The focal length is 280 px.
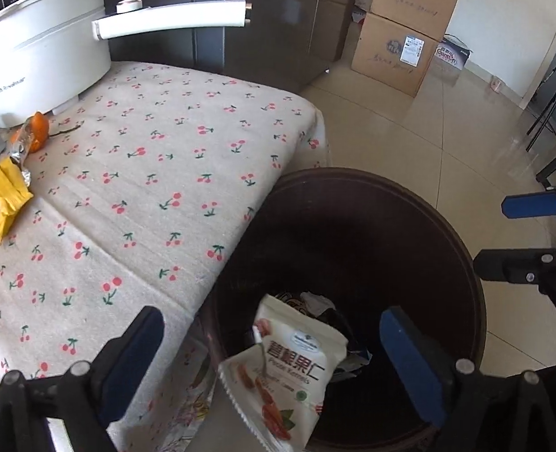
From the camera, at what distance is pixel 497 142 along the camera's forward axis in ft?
3.331

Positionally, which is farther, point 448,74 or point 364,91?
point 448,74

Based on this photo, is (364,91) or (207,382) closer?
(207,382)

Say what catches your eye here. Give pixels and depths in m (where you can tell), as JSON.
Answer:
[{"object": "dark brown trash bin", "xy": [454, 239], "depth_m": 0.242}, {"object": "foil wrapper", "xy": [20, 149]}, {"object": "yellow wrapper", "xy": [4, 199]}, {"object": "white long-handled pot", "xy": [44, 73]}]

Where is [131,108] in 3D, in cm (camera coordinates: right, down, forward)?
(-16.6, -13.6, 26.4)

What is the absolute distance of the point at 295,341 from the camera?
161 mm

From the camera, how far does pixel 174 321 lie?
14.0 cm

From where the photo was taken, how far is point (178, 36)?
40.3 cm

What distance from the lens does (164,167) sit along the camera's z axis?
209 millimetres

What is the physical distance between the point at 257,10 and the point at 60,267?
506 mm

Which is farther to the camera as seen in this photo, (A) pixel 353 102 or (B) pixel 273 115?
(A) pixel 353 102

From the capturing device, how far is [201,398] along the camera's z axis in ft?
0.829

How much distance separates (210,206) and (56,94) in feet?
0.935

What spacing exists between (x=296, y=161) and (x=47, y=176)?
0.856ft

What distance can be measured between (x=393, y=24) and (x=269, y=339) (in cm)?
121.0

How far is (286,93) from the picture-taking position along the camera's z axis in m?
0.300

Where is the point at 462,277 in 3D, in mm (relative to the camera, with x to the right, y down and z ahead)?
(186, 50, 232)

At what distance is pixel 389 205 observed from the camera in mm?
281
